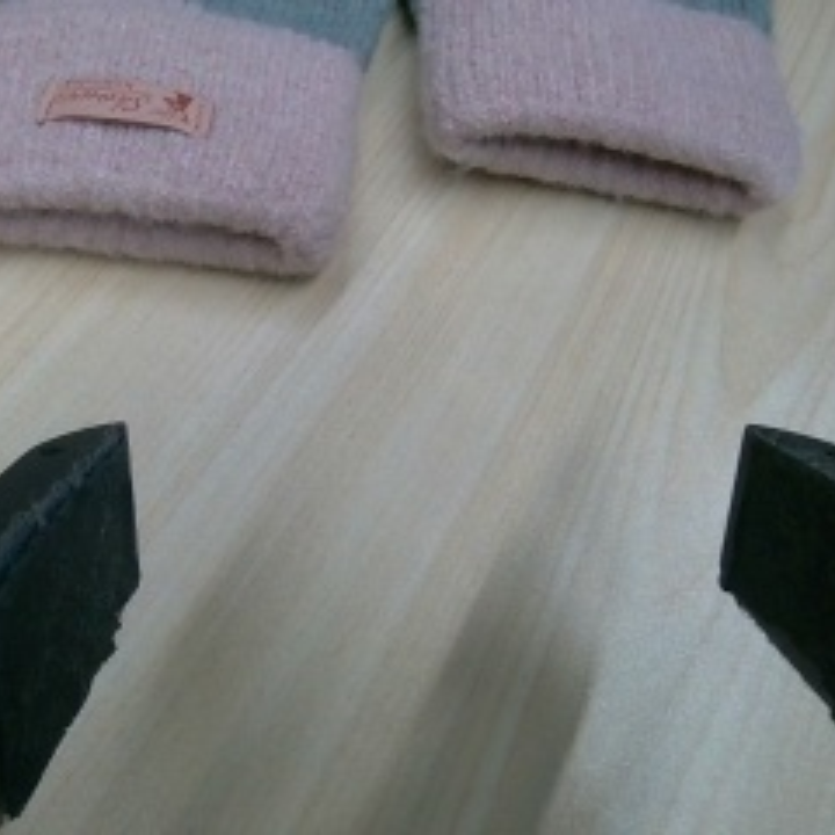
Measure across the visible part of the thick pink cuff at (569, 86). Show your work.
Real span ≈ 8.2 cm
Edge pixels: (423, 59), (799, 129)
Span in pixels = sqrt((799 - 423)^2 + (129 - 59)^2) = 382 px
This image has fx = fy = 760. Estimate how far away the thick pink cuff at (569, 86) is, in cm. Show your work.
Distance = focal length * real span / span in pixels = 760 * 8.2 / 382 = 16.3 cm
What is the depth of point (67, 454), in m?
0.082
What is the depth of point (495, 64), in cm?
15.5
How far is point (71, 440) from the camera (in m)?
0.086
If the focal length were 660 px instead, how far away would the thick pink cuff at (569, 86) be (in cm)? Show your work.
Distance = focal length * real span / span in pixels = 660 * 8.2 / 382 = 14.2 cm
